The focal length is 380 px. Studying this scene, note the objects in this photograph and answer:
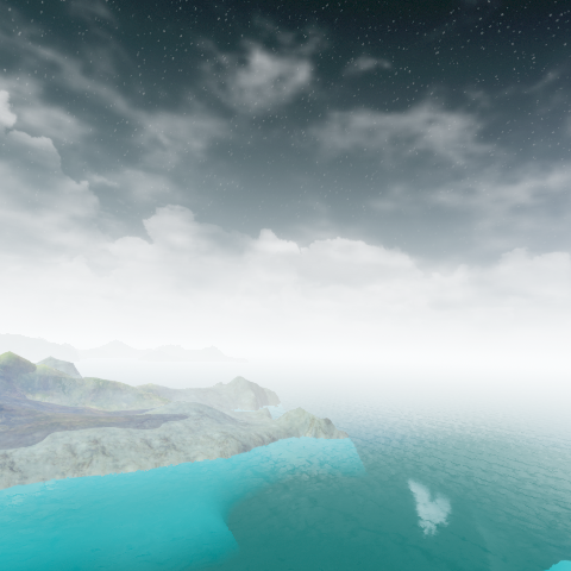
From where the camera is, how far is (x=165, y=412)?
189 feet

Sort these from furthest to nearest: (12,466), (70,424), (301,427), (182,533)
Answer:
(301,427) → (70,424) → (12,466) → (182,533)

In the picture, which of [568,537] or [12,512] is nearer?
[12,512]

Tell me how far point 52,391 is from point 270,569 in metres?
46.2

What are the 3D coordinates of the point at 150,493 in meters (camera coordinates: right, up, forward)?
(-12.73, -19.96, 38.87)

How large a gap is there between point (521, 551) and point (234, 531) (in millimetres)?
35447

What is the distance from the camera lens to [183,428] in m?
51.7

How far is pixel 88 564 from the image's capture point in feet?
98.4

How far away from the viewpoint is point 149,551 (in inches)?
1228

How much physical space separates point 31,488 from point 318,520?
32.9 meters

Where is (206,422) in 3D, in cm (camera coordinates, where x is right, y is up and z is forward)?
(-1070, -1918, 5527)

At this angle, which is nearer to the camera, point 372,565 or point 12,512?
point 12,512

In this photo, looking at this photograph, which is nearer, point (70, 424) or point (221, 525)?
point (221, 525)

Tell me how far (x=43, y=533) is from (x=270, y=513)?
25782 millimetres

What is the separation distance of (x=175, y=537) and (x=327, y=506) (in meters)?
27.0

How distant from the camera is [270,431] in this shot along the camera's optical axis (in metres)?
58.1

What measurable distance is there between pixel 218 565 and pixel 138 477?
12.8m

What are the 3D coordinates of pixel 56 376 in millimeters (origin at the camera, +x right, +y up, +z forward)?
(-38878, -15583, 69463)

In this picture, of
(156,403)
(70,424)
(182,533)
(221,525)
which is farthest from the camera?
(156,403)

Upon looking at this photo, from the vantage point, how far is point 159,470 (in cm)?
4260

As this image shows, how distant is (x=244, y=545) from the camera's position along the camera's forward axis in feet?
137

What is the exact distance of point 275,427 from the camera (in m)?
60.3

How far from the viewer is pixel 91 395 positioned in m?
68.5
